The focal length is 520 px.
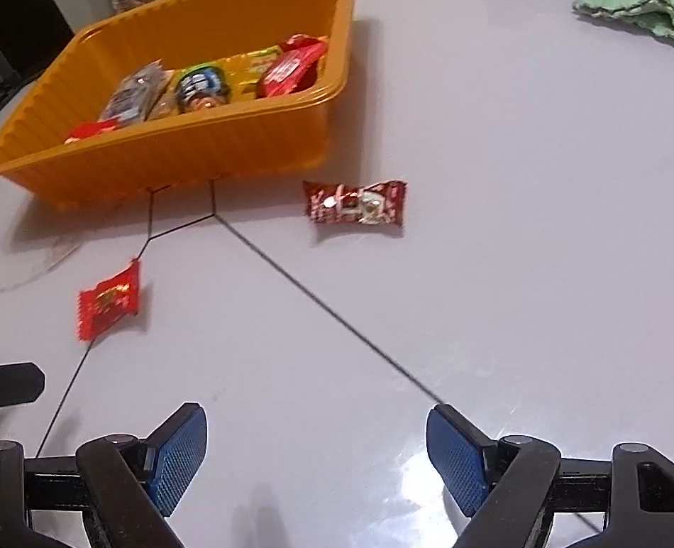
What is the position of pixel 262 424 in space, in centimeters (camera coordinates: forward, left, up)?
(22.6, 3.3, -6.7)

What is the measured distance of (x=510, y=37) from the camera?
1.169 ft

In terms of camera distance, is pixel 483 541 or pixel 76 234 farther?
pixel 76 234

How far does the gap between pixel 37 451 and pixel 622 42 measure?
470 millimetres

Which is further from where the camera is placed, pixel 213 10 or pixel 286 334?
pixel 213 10

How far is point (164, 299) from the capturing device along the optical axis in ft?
0.935

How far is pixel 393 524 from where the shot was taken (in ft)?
0.615

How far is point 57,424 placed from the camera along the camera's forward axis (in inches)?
9.91

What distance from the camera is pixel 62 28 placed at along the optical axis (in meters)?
2.551

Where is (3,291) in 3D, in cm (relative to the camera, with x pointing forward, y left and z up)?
(33.1, 24.2, -1.1)

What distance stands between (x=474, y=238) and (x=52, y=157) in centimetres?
25.0

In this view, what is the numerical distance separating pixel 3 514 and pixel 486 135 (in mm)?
300

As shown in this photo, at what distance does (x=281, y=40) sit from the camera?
0.416 m

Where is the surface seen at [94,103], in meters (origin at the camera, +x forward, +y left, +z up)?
(0.424, 0.216, 0.154)

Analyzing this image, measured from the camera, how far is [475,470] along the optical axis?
0.332 feet

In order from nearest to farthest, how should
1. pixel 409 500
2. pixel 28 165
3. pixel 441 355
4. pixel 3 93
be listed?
pixel 409 500 < pixel 441 355 < pixel 28 165 < pixel 3 93

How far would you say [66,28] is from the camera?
2555mm

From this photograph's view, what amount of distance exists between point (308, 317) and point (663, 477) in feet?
0.638

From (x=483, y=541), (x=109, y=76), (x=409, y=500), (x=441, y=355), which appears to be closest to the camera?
(x=483, y=541)

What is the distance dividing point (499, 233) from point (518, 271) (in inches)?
0.96

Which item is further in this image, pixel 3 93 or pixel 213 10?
pixel 3 93

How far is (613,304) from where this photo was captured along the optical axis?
217mm

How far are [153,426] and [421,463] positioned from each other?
129 mm
